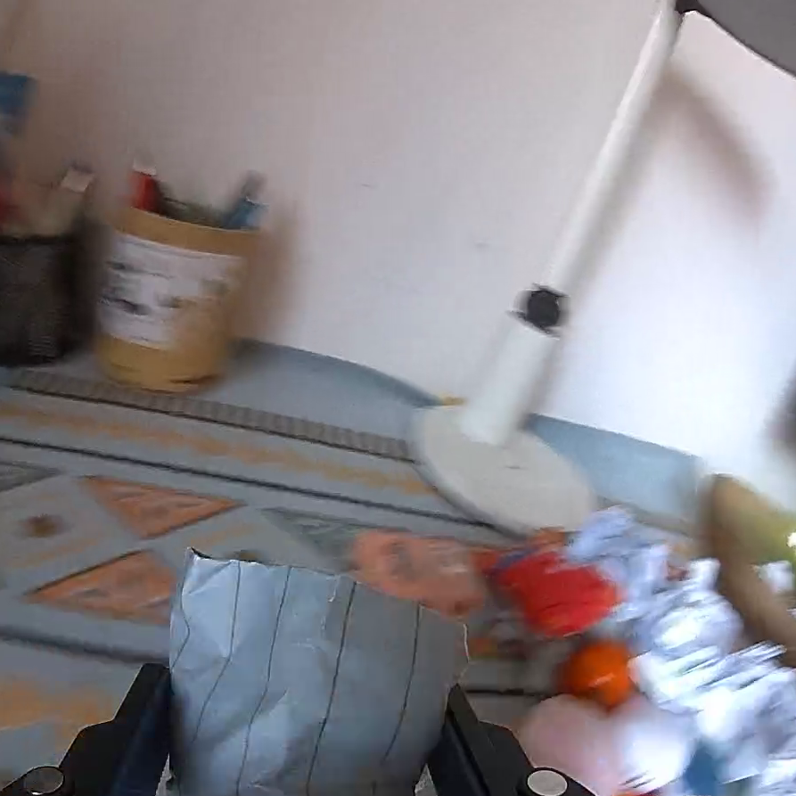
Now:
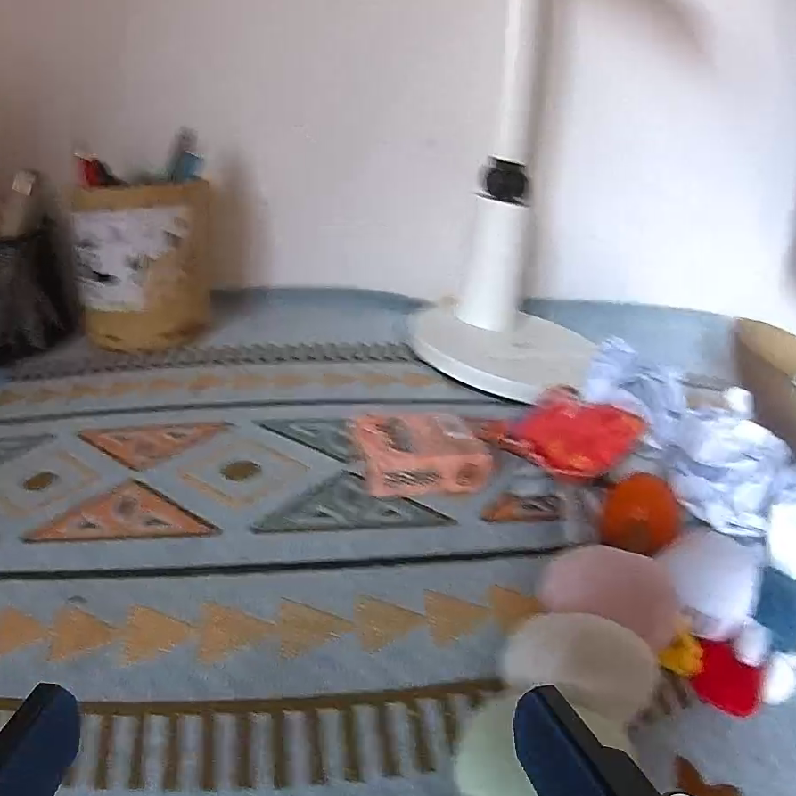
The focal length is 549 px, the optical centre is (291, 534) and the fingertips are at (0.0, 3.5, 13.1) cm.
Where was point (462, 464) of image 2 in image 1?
[450, 599]
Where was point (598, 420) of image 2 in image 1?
[582, 585]
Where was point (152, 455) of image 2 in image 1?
[161, 525]
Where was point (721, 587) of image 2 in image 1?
[658, 754]
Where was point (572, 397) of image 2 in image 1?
[561, 551]
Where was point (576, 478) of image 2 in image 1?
[550, 632]
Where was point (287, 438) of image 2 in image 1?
[292, 533]
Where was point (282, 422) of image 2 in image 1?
[288, 513]
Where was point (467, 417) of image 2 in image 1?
[458, 546]
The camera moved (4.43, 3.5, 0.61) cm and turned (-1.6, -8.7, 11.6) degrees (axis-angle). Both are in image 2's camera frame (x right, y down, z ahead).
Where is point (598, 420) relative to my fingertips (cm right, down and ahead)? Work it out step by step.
Match in image 1: (582, 585)
Lens distortion: large, but it has little effect on this depth
Without the rotation = (582, 585) rotated by (1.6, 8.7, -11.6) degrees = (702, 500)
Parallax in x = 702 - 598 = 104 px
Pixels from centre = 702 - 291 = 411 px
Depth = (focal length * move right - pixels from centre * move ahead) / parallax = (549 * 4.43 - 411 * 0.61) / 104 = (2432.07 - 250.71) / 104 = 2181.36 / 104 = 21.0 cm
Right of the camera: about 13.5 cm
Down from the camera: about -5.0 cm
From the fingertips = (right, down, depth) - fingertips = (13.5, -5.0, 21.0) - (0.0, 3.5, 13.1) = (13.5, -8.5, 7.9) cm
Would closing now pinch that exact spot? no
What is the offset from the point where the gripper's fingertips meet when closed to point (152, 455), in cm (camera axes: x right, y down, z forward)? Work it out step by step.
Match in image 1: (161, 525)
Lens distortion: small
Without the rotation = (161, 525) rotated by (1.6, 8.7, -11.6) degrees = (245, 528)
Parallax in x = 245 - 152 = 93 px
Pixels from centre = 245 - 291 = -46 px
Depth = (focal length * move right - pixels from centre * move ahead) / parallax = (549 * 4.43 - (-46) * 0.61) / 93 = (2432.07 - (-28.06)) / 93 = 2460.13 / 93 = 26.5 cm
Right of the camera: about -6.9 cm
Down from the camera: about -3.9 cm
From the fingertips = (right, down, depth) - fingertips = (-6.9, -3.9, 26.5) - (0.0, 3.5, 13.1) = (-6.9, -7.4, 13.4) cm
Would closing now pinch that exact spot? no
